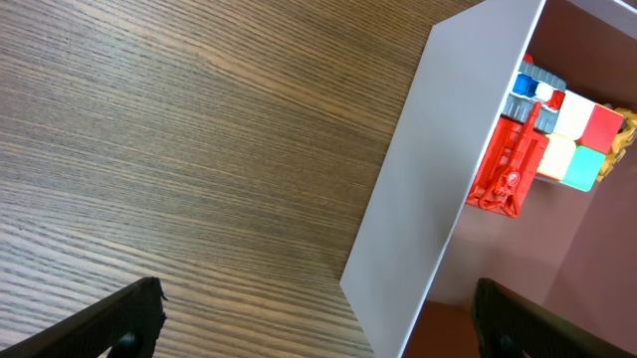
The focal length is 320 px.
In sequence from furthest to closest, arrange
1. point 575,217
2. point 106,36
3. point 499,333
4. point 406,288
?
point 575,217, point 106,36, point 406,288, point 499,333

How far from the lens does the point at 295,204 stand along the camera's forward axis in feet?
0.724

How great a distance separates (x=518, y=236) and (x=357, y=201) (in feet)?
0.464

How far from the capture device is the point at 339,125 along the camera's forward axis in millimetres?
216

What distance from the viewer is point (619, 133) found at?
20.1 centimetres

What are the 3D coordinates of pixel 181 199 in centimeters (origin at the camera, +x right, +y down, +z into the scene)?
(-8.8, 1.2, 20.6)

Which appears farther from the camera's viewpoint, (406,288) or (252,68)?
(252,68)

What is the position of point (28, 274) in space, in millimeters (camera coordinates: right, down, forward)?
(-180, 59, 198)

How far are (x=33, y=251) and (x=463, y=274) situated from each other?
0.981 ft

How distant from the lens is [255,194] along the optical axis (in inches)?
8.44

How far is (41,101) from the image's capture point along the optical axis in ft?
0.593

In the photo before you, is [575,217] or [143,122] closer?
[143,122]

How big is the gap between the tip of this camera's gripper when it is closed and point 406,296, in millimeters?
76

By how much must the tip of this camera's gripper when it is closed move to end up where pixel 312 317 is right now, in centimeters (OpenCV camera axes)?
(-0.5, 6.9, 14.6)

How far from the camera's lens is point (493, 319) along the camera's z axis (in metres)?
0.084

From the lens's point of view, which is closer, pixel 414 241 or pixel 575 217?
pixel 414 241

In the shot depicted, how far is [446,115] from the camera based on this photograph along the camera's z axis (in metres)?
0.165

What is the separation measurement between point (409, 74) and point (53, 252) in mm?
255

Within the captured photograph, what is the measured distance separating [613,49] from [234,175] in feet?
0.731

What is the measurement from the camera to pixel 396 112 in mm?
221

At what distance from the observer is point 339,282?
0.240 meters

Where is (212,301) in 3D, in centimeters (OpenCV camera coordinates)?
(-7.4, 8.5, 22.4)

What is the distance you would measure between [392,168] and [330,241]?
0.068m

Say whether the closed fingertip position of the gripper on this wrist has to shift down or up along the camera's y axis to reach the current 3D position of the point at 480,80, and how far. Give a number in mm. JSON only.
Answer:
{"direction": "up", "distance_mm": 79}

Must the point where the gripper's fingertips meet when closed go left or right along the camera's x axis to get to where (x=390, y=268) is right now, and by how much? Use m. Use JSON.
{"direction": "right", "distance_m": 0.040}

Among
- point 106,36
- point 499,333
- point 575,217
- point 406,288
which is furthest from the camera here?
point 575,217

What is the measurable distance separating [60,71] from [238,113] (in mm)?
100
